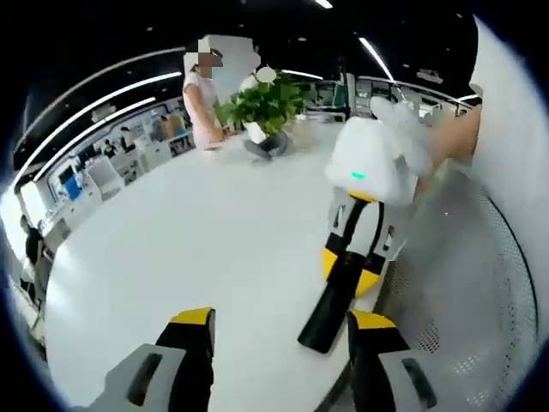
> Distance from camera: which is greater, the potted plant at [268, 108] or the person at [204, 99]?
the person
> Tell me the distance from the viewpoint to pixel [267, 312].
approx. 207mm
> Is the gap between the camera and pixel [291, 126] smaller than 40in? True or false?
true
